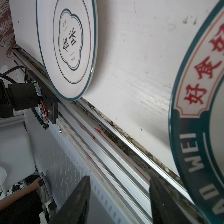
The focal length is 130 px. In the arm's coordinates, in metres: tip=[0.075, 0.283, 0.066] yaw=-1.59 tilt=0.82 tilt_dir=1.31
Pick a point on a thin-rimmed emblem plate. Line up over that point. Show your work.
Thin-rimmed emblem plate: pixel (69, 48)
Spot straight below the gripper: (156, 151)
Offset right in the image ≈ -0.148 m
Offset up in the image ≈ 0.104 m
Image right, in the arm's axes = (cos(yaw), sin(yaw)) = (cos(-1.59), sin(-1.59)) = (-0.019, -1.000)
Image up, in the arm's axes = (-sin(yaw), cos(yaw)) = (1.000, -0.019)
Move = offset right × image right + offset up × image up = -0.148 × (-0.019, -1.000) + 0.104 × (1.000, -0.019) = (0.107, 0.146) m
Goal = tip + move = (0.075, 0.283) + (0.107, 0.146) = (0.182, 0.429) m
Length of the move = √(0.107² + 0.146²) = 0.181 m
Lined up before moving (within 0.02 m)? 0.181 ≥ 0.02, so no
